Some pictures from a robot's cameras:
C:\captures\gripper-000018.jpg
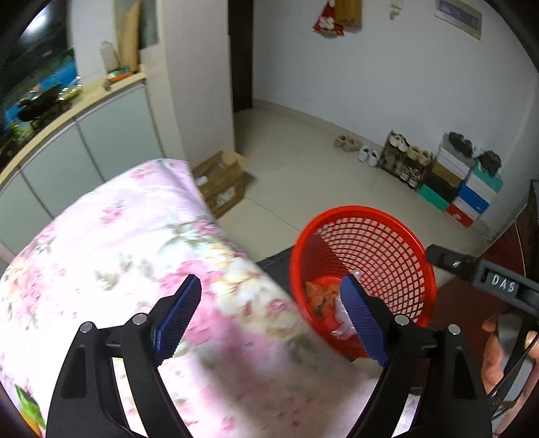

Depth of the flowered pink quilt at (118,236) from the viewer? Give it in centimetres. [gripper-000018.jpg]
21.5 cm
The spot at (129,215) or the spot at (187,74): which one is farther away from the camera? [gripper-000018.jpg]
the spot at (187,74)
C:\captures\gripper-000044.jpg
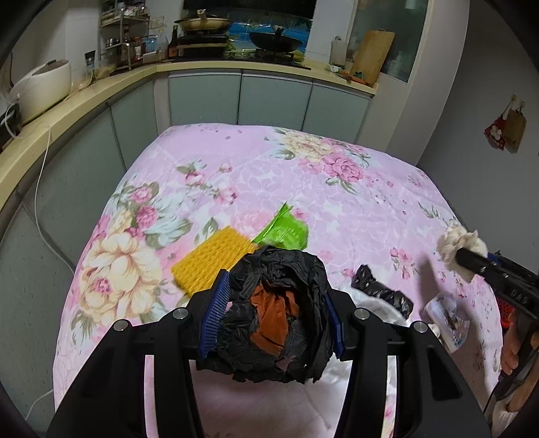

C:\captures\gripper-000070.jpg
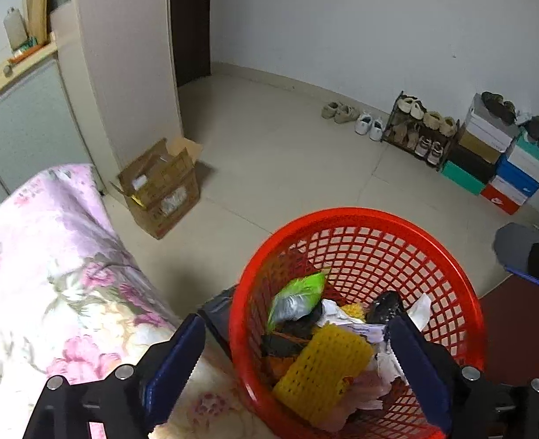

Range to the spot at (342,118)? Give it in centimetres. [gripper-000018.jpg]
164.6 cm
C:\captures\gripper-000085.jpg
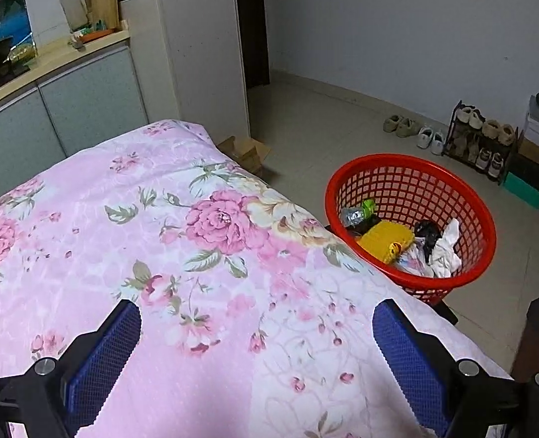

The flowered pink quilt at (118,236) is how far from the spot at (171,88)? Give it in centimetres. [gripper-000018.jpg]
71.1 cm
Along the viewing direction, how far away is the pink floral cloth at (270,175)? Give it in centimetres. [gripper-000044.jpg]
29.4 cm
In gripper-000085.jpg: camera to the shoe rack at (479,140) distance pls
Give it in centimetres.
136.0 cm
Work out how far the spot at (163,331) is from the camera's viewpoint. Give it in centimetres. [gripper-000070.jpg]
15.3 cm
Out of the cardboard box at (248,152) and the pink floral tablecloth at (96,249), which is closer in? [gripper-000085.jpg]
the pink floral tablecloth
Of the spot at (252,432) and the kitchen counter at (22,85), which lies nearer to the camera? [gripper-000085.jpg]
the spot at (252,432)
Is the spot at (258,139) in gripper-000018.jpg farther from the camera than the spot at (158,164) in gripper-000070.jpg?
yep
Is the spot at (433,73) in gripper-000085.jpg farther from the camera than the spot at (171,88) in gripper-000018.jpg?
yep
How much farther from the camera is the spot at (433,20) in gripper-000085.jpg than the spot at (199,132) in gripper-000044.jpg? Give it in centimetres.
97.1 cm
